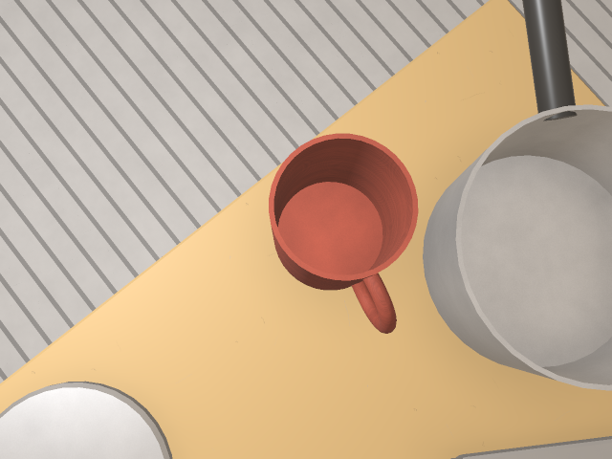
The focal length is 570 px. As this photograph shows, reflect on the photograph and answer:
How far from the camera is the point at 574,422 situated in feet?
1.36

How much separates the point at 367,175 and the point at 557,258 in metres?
0.16

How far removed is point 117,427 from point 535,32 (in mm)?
375

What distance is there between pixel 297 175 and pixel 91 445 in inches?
9.05

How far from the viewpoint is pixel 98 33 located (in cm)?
110.5

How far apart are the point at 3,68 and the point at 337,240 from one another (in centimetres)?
94.7

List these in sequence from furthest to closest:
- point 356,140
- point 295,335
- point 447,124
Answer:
point 447,124
point 295,335
point 356,140

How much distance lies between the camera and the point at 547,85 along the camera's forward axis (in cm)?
35.3

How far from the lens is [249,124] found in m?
1.09

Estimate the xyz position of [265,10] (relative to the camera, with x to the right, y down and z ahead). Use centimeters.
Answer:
(-8.0, -42.8, 112.3)

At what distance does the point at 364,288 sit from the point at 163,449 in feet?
0.58

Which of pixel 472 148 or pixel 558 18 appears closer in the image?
pixel 558 18

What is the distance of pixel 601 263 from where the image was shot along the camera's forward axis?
0.43m

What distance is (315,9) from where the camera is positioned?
44.35 inches

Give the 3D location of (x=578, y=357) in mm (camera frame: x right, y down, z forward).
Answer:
(198, 93, 417)

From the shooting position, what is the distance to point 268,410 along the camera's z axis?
40.9 centimetres

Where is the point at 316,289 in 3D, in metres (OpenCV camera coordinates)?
(0.007, 0.044, 0.423)

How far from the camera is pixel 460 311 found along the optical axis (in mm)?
363

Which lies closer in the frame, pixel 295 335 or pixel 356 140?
pixel 356 140

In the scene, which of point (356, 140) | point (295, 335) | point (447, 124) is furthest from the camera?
point (447, 124)

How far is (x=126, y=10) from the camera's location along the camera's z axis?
111.4cm

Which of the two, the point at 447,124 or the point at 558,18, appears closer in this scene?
the point at 558,18

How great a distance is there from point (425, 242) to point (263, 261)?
12.1cm
